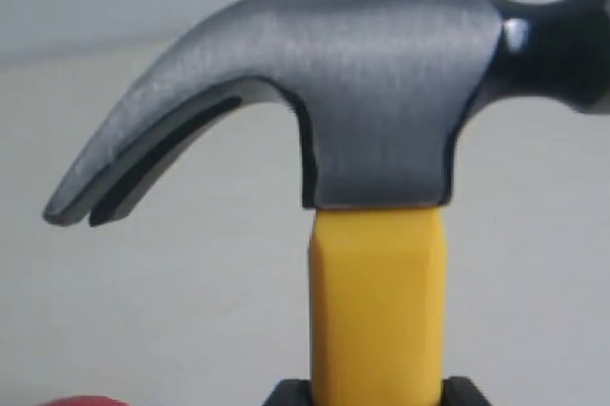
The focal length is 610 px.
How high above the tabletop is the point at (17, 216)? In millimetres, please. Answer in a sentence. It's 0 millimeters up.
